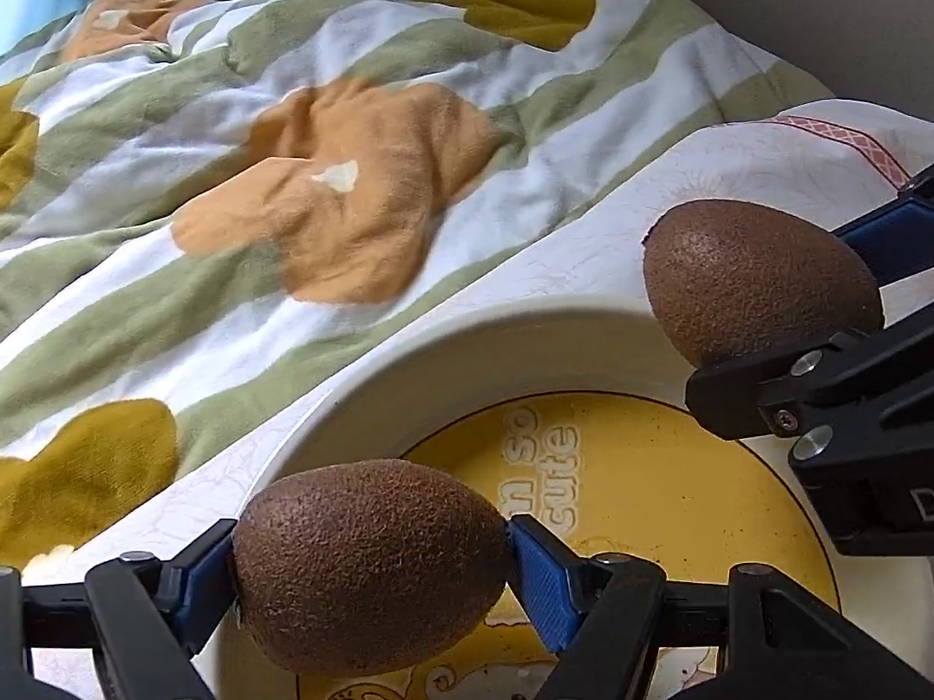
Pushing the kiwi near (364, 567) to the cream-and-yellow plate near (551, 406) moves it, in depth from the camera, farther
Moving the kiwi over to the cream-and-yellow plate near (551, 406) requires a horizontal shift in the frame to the right.
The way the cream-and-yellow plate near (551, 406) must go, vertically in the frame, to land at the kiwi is down.
